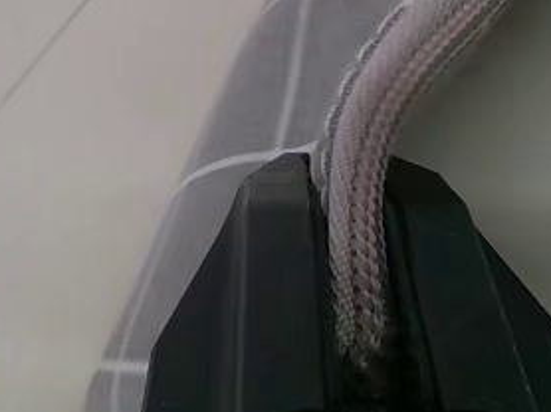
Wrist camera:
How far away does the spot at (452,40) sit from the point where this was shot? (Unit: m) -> 0.079 meters
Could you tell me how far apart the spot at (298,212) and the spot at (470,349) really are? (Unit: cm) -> 2.0 centimeters
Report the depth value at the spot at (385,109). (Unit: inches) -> 3.0 inches
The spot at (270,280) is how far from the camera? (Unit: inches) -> 2.7 inches
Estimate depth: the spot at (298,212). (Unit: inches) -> 2.9 inches
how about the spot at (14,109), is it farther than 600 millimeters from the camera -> No
